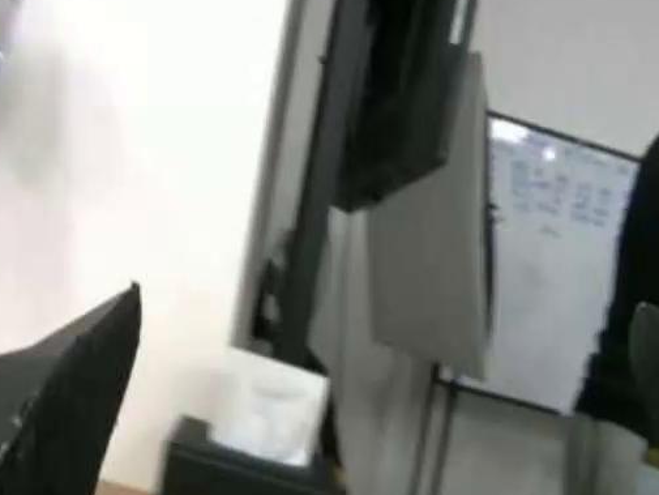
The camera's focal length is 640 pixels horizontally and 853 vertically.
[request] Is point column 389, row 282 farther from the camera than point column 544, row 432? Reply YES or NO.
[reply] NO
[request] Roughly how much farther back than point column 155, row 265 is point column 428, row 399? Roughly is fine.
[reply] 6 ft
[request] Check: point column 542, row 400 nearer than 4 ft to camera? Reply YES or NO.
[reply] NO
